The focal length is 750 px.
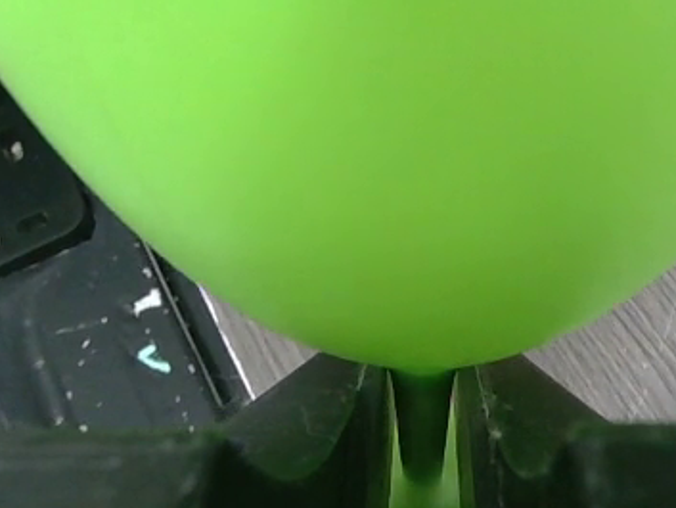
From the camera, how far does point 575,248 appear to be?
0.064 metres

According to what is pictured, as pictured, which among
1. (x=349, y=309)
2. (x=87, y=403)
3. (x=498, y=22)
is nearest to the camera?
(x=498, y=22)

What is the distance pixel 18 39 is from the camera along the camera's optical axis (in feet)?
0.191

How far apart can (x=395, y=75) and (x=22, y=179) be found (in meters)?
0.259

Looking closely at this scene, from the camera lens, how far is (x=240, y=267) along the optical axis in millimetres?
71

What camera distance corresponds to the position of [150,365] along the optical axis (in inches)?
10.17

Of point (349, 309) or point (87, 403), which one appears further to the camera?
point (87, 403)

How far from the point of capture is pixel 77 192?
28.0 cm

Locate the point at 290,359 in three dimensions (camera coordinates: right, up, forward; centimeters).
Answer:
(-1.5, -3.5, 25.5)

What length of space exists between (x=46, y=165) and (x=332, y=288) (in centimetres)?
24.1

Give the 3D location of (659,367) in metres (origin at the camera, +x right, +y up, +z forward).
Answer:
(0.107, -0.038, 0.240)

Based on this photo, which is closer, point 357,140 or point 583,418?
point 357,140

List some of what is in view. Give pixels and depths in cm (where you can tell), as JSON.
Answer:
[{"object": "green bowl", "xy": [445, 39], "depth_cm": 4.9}, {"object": "stem", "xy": [422, 426]}]

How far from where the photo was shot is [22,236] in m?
0.273

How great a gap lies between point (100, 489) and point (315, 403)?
0.058m

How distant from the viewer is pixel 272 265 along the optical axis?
0.069m

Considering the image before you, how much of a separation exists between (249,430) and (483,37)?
0.051 m

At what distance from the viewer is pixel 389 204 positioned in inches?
2.39
